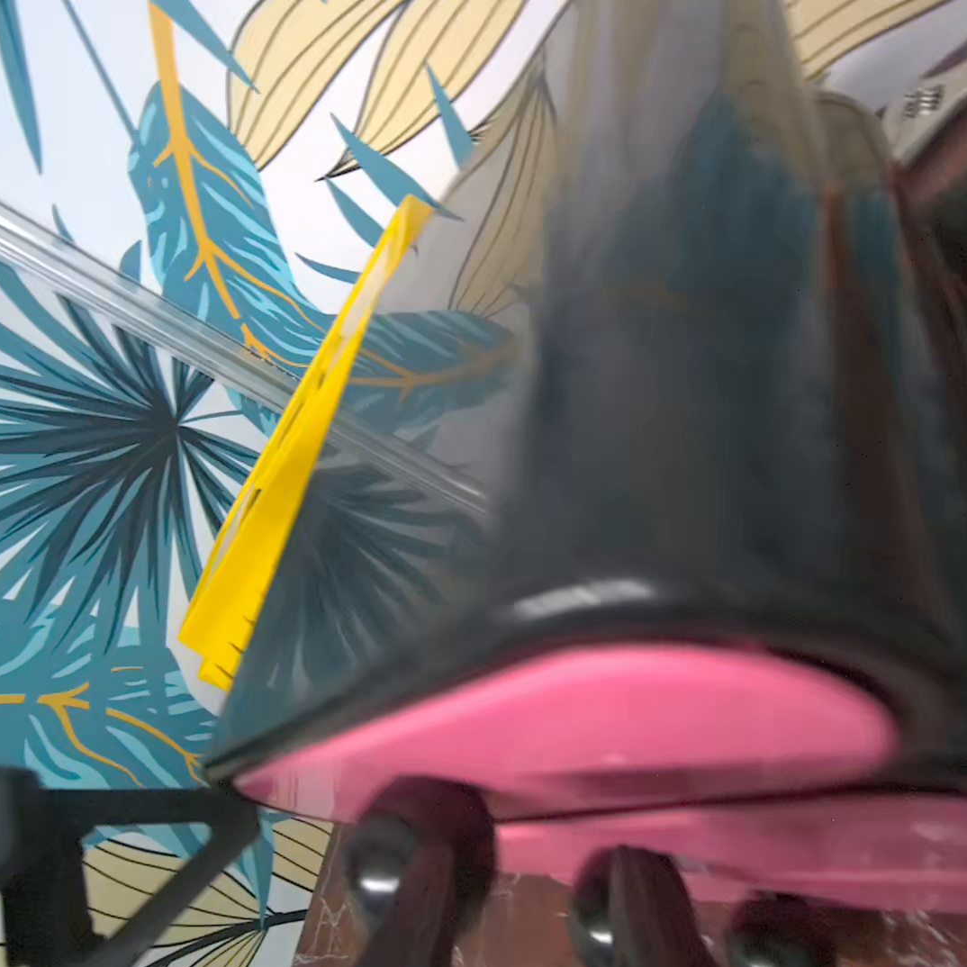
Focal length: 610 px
can u tell if the shut pink drawers at pixel (615, 729) is left or right of gripper

Right.

